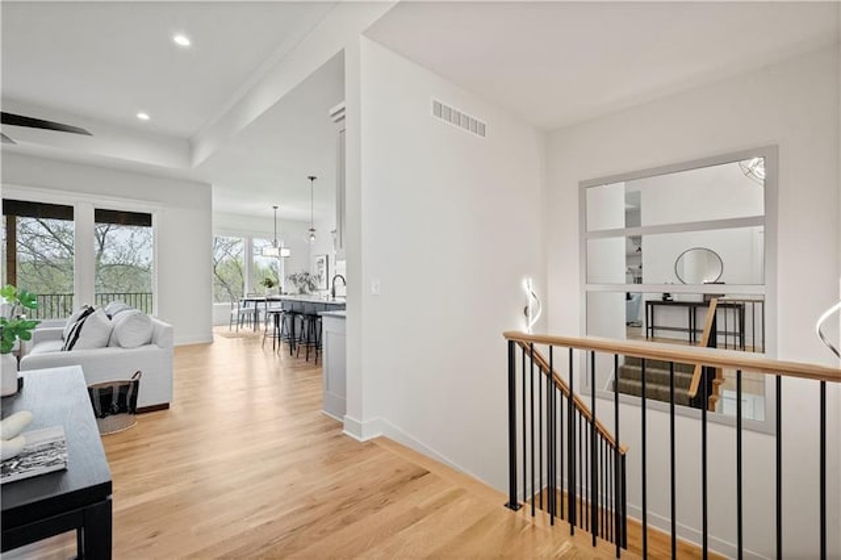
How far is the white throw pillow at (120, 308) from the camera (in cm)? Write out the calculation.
Edge pixels: (106, 315), (129, 304)
True size: about 29.1 cm
Size in pixels = sqrt((129 - 106)^2 + (315 - 304)^2) = 25 px
Focal length: about 410 px
Depth = focal length * true size / size in pixels = 410 * 29.1 / 25 = 477.2 cm
